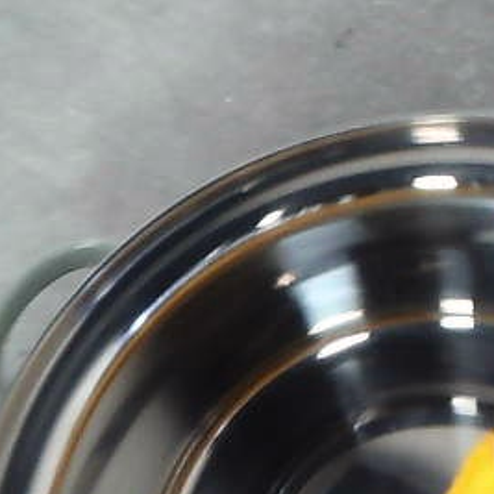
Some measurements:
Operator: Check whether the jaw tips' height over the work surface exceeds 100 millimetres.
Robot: Yep
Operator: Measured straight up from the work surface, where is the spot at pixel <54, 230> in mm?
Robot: 0
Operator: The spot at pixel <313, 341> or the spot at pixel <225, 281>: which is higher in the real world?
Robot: spot at pixel <225, 281>
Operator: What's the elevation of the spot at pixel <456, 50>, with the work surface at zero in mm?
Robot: 0
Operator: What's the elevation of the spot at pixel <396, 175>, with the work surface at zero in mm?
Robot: 128
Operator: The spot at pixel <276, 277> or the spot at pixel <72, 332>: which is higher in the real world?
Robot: spot at pixel <72, 332>
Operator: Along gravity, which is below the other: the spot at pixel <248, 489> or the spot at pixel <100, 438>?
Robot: spot at pixel <248, 489>
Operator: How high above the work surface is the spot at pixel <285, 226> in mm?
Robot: 120
